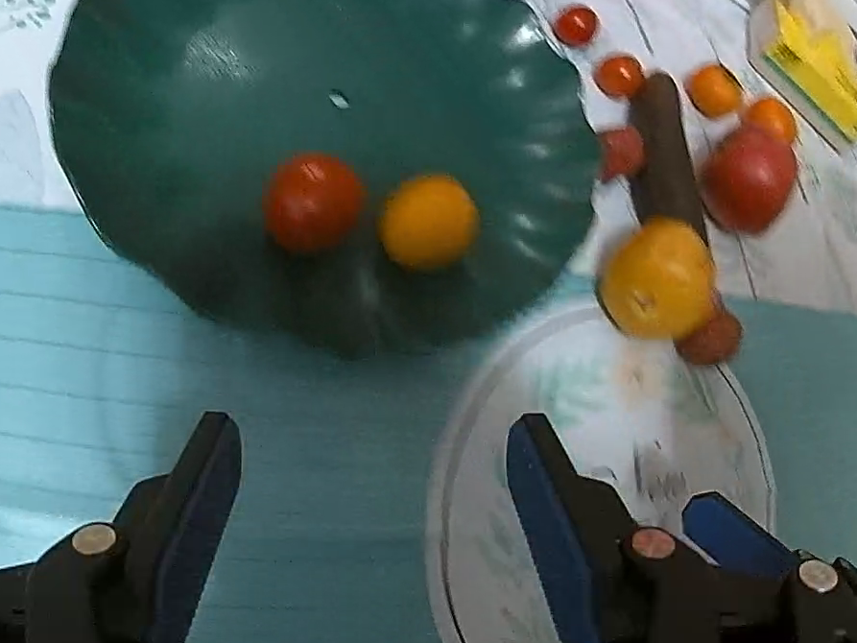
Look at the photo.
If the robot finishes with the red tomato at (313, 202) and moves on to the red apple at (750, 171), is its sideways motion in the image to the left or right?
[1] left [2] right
[2]
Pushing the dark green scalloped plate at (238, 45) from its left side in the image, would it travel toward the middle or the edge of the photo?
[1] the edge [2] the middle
[2]
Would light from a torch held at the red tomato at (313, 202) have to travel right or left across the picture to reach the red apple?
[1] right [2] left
[1]
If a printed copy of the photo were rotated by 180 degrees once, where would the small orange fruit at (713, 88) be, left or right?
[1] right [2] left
[2]
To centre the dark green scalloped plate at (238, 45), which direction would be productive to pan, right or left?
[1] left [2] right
[1]
